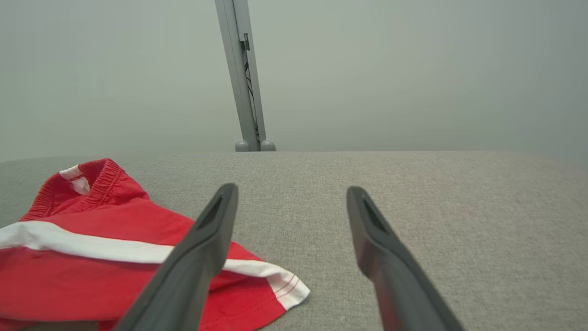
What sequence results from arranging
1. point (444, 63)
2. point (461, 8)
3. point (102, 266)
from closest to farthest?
1. point (102, 266)
2. point (461, 8)
3. point (444, 63)

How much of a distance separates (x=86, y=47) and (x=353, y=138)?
0.679m

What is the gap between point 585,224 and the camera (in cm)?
25.8

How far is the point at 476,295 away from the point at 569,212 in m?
0.171

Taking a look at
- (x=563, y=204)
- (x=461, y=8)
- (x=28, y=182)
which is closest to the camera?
(x=563, y=204)

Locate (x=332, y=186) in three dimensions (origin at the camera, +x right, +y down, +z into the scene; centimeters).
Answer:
(4.6, 2.5, 33.4)

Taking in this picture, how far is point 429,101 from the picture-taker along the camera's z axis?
0.626 metres

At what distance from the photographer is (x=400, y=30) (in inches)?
21.98

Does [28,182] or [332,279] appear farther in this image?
[28,182]

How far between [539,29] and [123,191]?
2.468ft

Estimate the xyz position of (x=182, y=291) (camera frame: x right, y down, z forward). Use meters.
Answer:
(-0.026, 0.029, 0.063)

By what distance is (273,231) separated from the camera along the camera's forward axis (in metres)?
0.273

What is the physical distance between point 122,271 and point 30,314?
0.070 meters

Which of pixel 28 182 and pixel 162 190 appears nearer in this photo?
pixel 162 190

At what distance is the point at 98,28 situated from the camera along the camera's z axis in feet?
2.049

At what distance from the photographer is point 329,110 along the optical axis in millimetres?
669

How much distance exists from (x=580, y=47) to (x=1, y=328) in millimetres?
929

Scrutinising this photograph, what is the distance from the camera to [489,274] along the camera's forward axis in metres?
0.218

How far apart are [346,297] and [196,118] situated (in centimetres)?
63.5

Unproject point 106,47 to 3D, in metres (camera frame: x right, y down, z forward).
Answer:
(-0.441, -0.278, 0.646)

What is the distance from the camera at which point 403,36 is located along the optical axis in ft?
1.848

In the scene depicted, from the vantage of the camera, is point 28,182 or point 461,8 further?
point 461,8

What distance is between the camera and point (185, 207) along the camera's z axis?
31.8 centimetres
